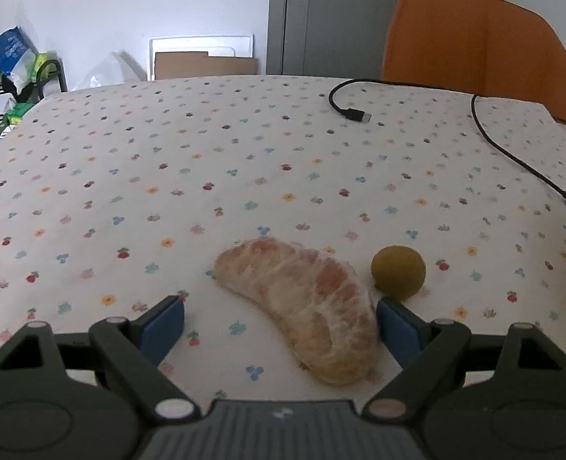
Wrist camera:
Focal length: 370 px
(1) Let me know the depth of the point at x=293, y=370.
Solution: Roughly 144mm.
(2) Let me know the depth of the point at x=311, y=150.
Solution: Roughly 274mm.
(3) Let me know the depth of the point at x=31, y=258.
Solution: Roughly 176mm.
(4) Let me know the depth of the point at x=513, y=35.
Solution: Roughly 540mm.
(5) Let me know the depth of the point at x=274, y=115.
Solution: Roughly 320mm.
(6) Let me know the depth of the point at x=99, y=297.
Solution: Roughly 163mm.
